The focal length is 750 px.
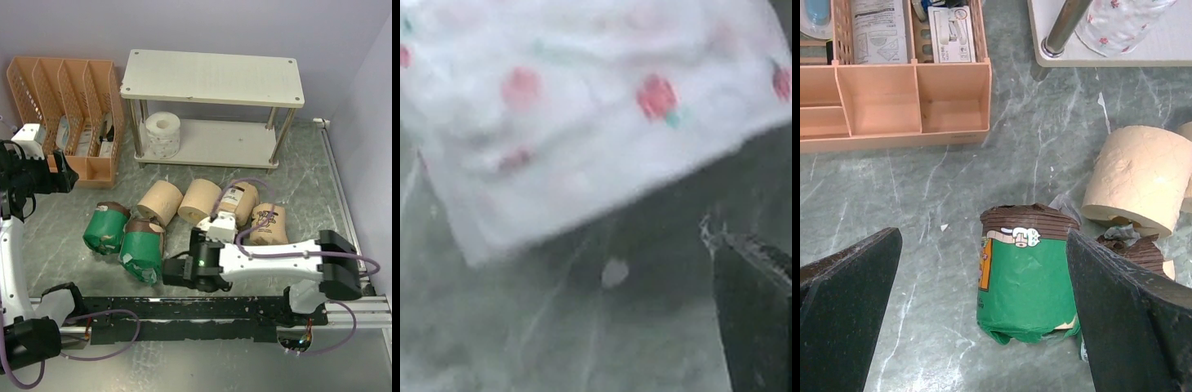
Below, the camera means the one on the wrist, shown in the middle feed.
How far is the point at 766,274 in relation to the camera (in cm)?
12.0

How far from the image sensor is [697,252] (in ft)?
0.911

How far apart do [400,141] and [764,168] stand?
0.439 feet

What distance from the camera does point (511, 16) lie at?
171mm

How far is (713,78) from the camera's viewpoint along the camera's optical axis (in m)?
0.174

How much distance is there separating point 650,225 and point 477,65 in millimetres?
119

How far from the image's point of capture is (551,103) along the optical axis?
0.170 m

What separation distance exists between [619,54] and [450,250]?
5.01 inches

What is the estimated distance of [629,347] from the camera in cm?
27.6

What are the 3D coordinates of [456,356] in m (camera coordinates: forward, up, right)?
(0.271, -0.058, -0.051)

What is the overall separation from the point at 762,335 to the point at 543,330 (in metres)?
0.160

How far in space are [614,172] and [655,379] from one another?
0.130m

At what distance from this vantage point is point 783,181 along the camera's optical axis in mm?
280

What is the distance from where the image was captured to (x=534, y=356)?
0.273 metres

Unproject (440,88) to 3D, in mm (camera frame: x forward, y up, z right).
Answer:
(182, 27, -38)

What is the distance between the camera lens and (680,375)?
27.7 centimetres

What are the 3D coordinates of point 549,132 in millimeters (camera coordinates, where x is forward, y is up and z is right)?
(171, 15, -11)
